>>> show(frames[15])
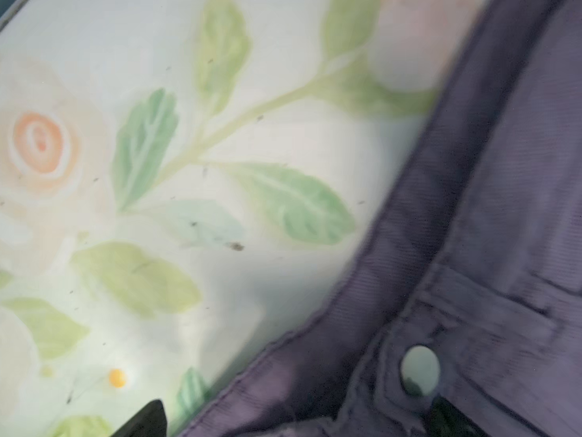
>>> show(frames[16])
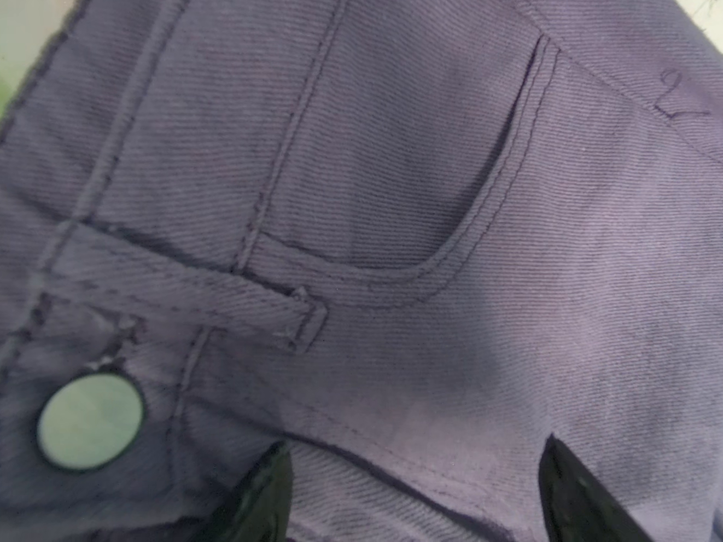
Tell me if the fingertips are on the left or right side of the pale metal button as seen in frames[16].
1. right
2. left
1. right
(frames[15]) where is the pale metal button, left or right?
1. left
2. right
2. right
